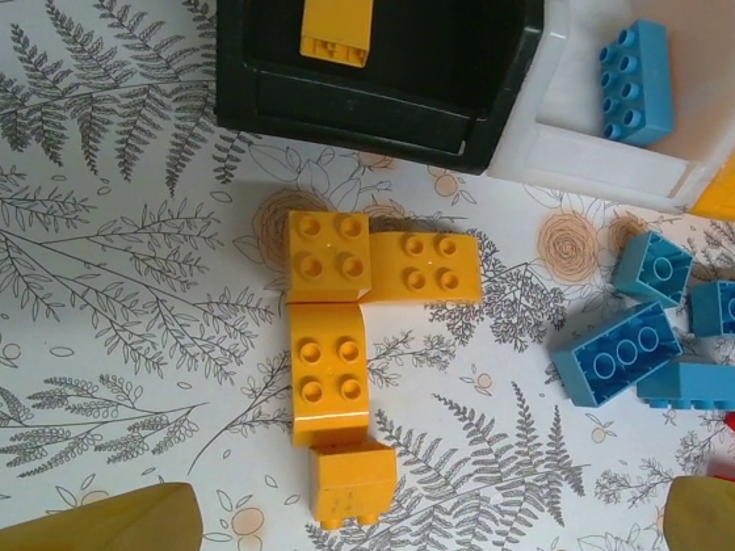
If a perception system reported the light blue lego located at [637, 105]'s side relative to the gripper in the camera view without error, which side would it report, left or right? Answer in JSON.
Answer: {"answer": "right"}
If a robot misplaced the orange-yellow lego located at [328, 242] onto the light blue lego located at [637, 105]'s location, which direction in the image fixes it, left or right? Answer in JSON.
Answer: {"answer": "left"}
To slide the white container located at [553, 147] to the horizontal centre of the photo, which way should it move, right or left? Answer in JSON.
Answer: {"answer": "left"}
